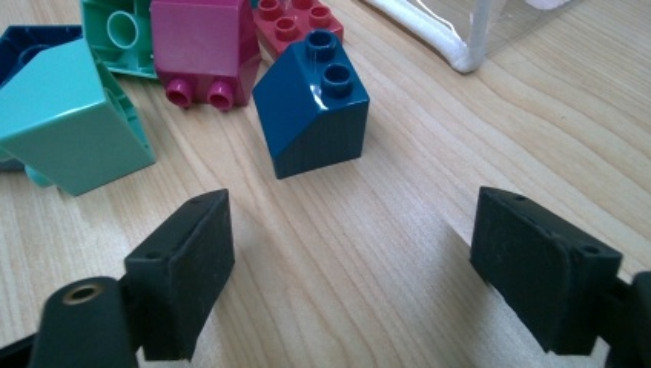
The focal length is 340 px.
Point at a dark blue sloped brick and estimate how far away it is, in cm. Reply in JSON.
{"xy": [315, 103], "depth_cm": 9.8}
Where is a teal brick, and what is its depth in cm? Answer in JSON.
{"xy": [72, 115], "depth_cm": 9.1}
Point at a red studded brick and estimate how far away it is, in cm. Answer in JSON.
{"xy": [295, 28], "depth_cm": 13.5}
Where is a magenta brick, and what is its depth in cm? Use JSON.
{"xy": [201, 48], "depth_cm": 11.7}
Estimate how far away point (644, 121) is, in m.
0.128
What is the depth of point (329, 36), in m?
0.104
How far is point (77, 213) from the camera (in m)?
0.110
